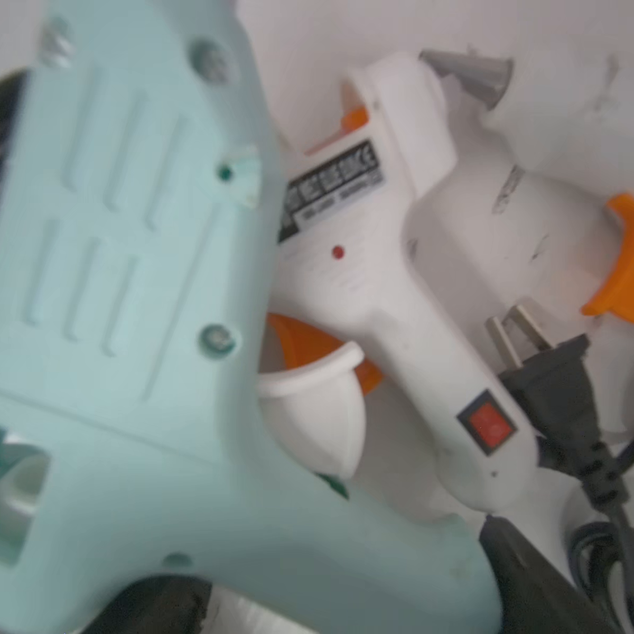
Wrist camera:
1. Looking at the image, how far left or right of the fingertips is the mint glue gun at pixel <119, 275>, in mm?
left: 35 millimetres
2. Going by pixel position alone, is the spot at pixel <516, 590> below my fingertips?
yes
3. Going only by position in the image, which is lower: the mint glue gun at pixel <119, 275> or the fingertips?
the fingertips
